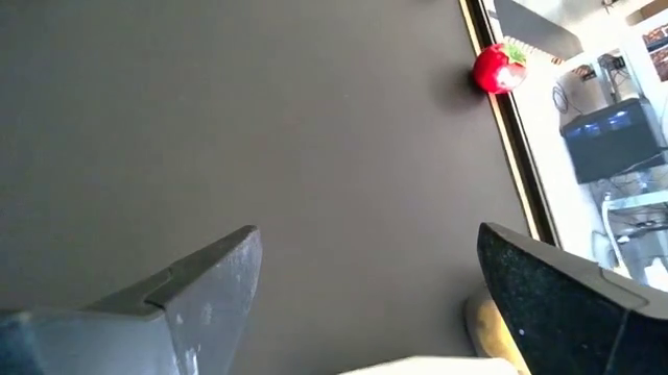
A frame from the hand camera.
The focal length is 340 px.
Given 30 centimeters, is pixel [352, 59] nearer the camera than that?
no
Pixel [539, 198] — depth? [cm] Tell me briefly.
The depth of pixel [539, 198] is 48.0 centimeters.
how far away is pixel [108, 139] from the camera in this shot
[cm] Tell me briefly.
The distance from the camera to pixel [108, 139] is 23.2 centimeters.
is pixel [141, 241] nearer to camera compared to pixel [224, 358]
no
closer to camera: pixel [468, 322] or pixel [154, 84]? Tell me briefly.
Checking pixel [468, 322] against pixel [154, 84], the one with less depth is pixel [154, 84].
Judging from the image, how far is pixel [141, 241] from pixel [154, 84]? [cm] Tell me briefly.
A string stretched from pixel [141, 241] to pixel [154, 84] would measure 12.0 centimeters.
